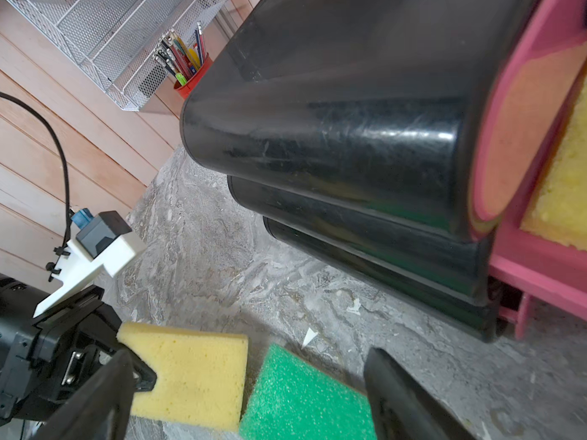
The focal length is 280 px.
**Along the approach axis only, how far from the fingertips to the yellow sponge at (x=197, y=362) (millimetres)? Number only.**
99

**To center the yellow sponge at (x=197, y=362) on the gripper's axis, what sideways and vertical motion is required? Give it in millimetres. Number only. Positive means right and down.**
(-49, 135)

